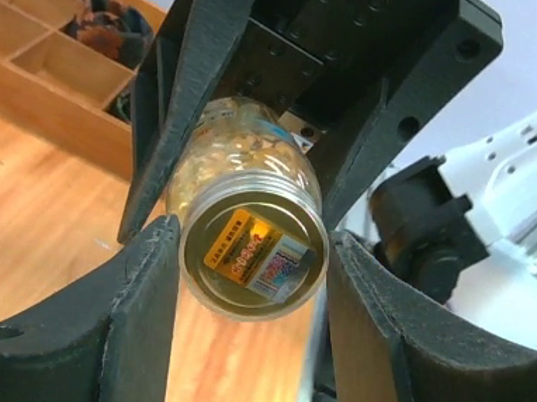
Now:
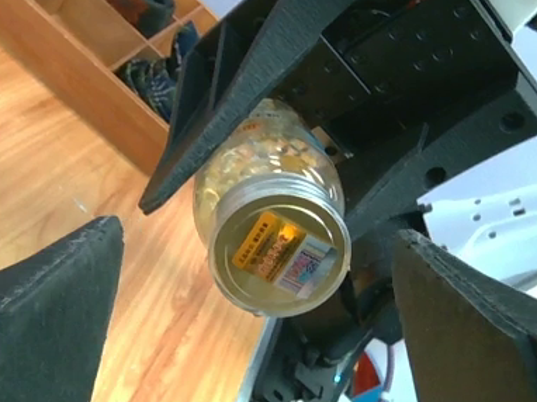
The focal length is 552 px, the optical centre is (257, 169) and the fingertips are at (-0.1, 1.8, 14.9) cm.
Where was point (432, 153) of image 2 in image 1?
[397, 105]
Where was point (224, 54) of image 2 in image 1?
[164, 67]
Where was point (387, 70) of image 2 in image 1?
[330, 36]
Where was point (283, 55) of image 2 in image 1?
[214, 51]
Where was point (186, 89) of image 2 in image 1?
[139, 111]
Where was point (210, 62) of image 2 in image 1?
[156, 79]
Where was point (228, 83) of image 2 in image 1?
[170, 95]
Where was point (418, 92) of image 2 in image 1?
[372, 48]
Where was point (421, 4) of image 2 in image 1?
out of view
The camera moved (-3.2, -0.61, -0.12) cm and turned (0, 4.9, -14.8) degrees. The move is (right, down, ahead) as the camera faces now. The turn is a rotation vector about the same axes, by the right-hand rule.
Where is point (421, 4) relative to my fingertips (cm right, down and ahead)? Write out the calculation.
Match in image 1: out of view, so can't triangulate
Depth by eye ≈ 18.5 cm
Right of the camera = (x - centre x) · depth / focal length = (421 - 257) · 18.5 / 552 = 5.5 cm
Down from the camera = (y - centre y) · depth / focal length = (4 - 169) · 18.5 / 552 = -5.5 cm
From the fingertips = (right, down, depth) - fingertips = (5.5, -5.5, 18.5) - (-0.1, 1.8, 14.9) = (5.6, -7.3, 3.6) cm
Is that point where the fingertips would close? no
